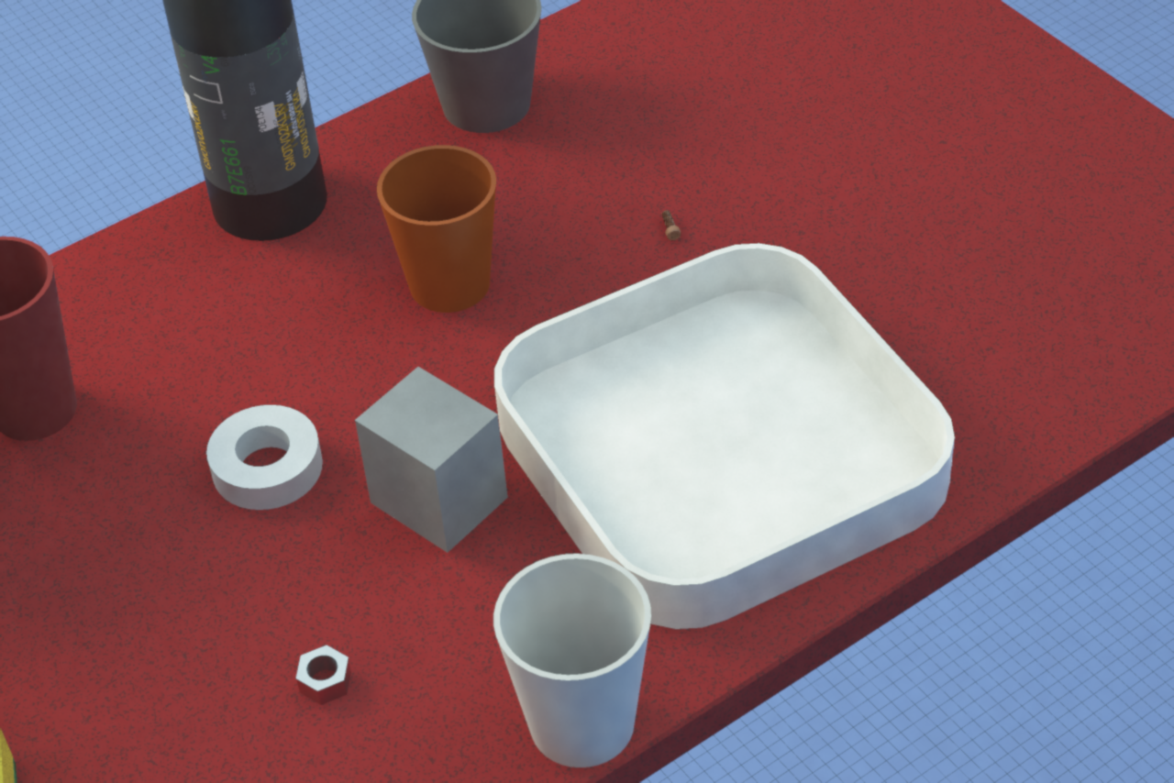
Depth-wise, which is further back, the spot at x=669, y=508 or the spot at x=1100, y=97? Use a full sentence. -> As for the spot at x=669, y=508 and the spot at x=1100, y=97, the farther away is the spot at x=1100, y=97.
Estimate the distance between the camera and the nut at pixel x=317, y=665. Use a full sentence. -> Looking through the camera, the nut at pixel x=317, y=665 is about 3.9ft away.
The cup at pixel x=445, y=248 is how far from the camera? Use a full sentence. -> The cup at pixel x=445, y=248 appears at a camera distance of 4.3ft.
What is the direct line distance between the cup at pixel x=445, y=248 and the nut at pixel x=317, y=665? Use a full sentence. -> In the real scene, the cup at pixel x=445, y=248 and the nut at pixel x=317, y=665 are separated by 0.9ft, point to point.
